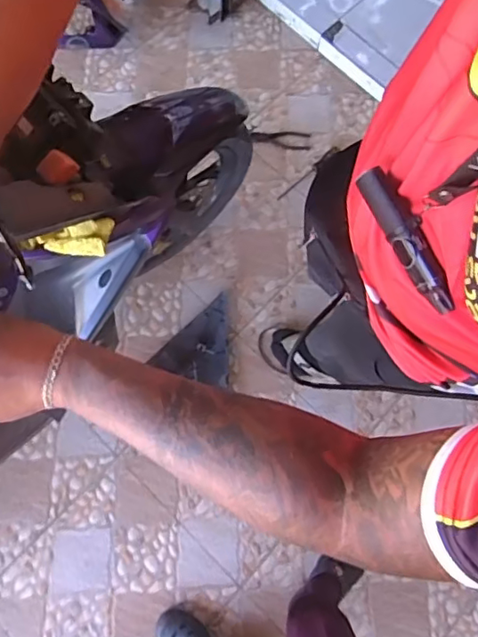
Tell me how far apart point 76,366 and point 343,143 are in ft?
4.192

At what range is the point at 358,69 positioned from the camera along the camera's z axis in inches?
59.71

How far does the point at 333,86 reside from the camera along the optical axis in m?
1.549

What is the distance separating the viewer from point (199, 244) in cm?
145.0

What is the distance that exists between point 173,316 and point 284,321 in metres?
0.278

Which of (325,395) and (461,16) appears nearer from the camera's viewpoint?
(461,16)

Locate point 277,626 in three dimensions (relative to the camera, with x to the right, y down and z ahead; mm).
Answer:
(82, 639, 1250)

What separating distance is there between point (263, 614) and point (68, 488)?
504mm

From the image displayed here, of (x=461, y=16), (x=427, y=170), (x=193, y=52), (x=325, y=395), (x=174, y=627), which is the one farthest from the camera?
(x=193, y=52)

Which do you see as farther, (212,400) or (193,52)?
(193,52)

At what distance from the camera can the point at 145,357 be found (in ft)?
4.579

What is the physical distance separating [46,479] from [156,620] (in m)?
0.382

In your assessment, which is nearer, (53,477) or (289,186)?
(53,477)

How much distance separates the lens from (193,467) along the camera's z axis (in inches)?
15.38

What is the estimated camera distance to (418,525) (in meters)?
0.318

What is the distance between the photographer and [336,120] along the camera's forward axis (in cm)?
152.7

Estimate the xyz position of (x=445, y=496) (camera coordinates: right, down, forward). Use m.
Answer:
(0.108, 0.093, 0.302)

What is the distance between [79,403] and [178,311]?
1015 mm

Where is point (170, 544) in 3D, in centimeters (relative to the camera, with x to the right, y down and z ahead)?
(-14.9, 49.2, 130.4)

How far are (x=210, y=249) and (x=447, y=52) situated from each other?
114.0 cm

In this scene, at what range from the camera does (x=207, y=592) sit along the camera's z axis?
50.29 inches

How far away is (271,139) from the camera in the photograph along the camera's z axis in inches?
59.76

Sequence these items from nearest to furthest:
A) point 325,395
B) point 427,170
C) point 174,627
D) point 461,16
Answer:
point 461,16, point 427,170, point 174,627, point 325,395
